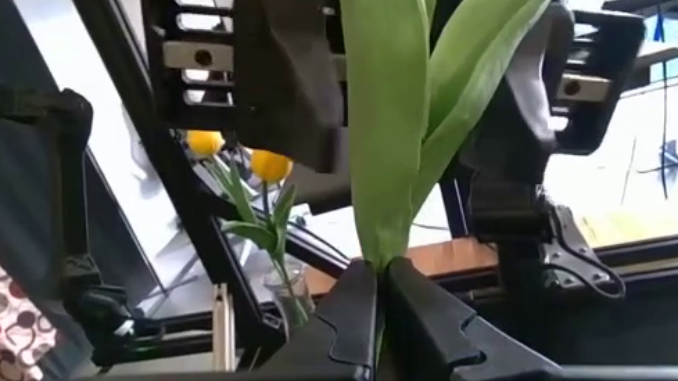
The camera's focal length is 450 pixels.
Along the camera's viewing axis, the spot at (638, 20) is 6.4 inches out.
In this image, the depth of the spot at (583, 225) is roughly 24.0 inches.
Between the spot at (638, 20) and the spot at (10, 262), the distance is 98.9 inches.
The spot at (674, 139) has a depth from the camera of 96.4 inches.
